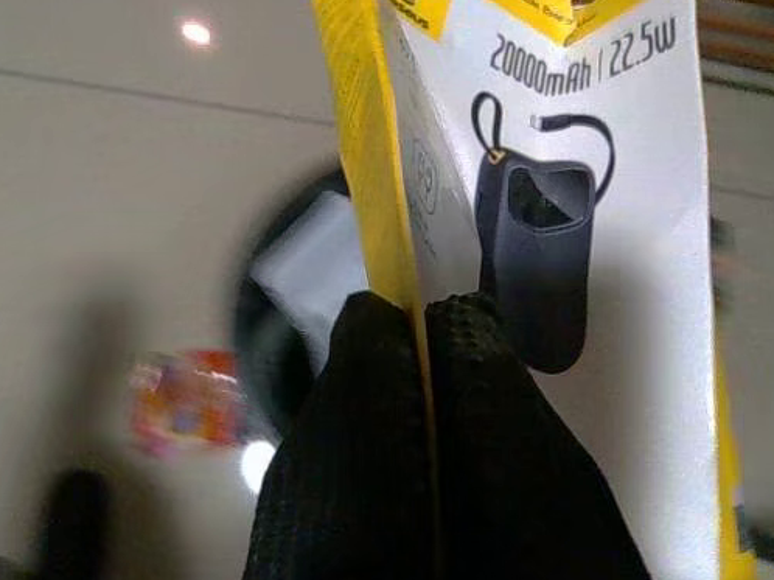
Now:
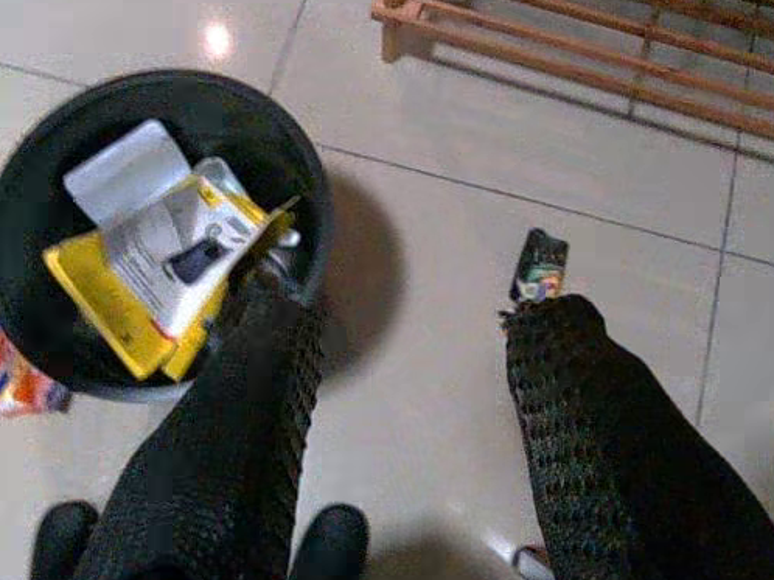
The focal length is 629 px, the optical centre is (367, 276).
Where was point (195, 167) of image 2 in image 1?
hidden
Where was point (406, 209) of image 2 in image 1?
hidden
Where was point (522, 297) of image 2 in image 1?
hidden
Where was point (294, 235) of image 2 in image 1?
hidden
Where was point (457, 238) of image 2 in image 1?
hidden
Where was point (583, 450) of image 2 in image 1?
on the gripper
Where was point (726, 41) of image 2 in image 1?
out of view
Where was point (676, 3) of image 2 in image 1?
out of view
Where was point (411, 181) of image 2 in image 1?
hidden
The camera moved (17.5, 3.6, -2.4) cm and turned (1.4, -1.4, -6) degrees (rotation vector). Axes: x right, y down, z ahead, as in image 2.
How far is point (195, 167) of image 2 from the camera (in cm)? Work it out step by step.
Match in image 1: hidden, so can't triangulate
Estimated depth: about 58.1 cm
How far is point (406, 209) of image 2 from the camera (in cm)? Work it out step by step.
Match in image 1: hidden, so can't triangulate
Estimated depth: about 71.4 cm
